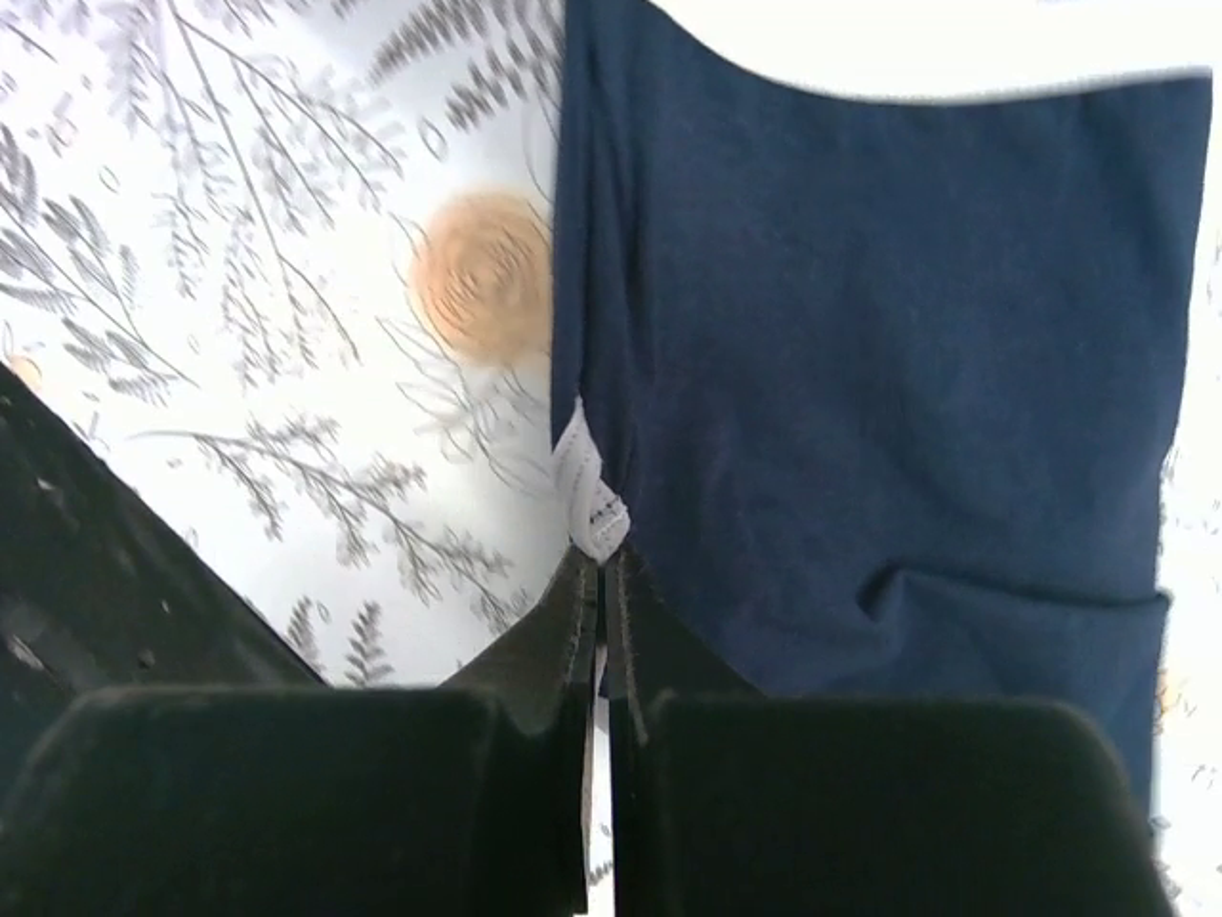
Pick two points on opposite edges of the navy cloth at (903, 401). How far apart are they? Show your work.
Physical span ≈ 13.3 cm
Edges: (554, 370), (1174, 426)
Apparent span = √((1174 - 554)² + (426 - 370)²) = 623 px
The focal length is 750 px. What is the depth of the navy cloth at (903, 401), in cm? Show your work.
Distance = focal length × physical span / apparent span = 750 × 13.3 / 623 = 16.0 cm
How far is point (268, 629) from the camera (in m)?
0.210
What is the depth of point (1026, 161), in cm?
15.1
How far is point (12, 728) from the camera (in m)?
0.230
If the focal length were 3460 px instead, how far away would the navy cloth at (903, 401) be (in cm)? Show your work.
Distance = focal length × physical span / apparent span = 3460 × 13.3 / 623 = 73.9 cm
